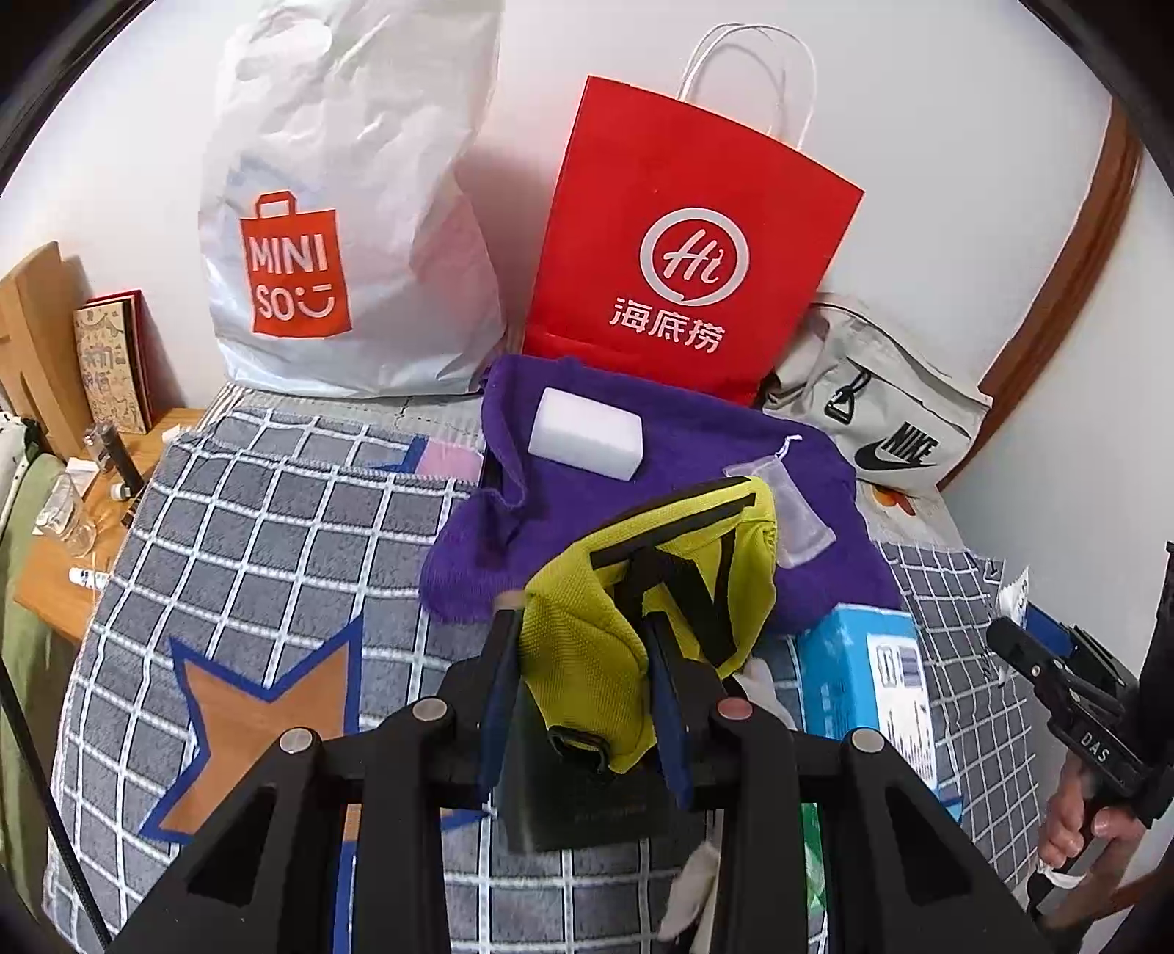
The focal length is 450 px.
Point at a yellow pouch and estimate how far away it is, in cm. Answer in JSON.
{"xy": [695, 558], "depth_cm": 13.5}
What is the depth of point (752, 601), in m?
0.152
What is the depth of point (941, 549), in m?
0.439
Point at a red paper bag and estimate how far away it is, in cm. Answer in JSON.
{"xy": [695, 236], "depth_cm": 28.5}
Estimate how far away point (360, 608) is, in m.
0.236
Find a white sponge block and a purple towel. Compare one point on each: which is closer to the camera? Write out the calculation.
White sponge block: pixel (580, 432), depth ≈ 31.6 cm
Purple towel: pixel (503, 534), depth ≈ 27.5 cm
Depths: 27.5 < 31.6
Answer: purple towel
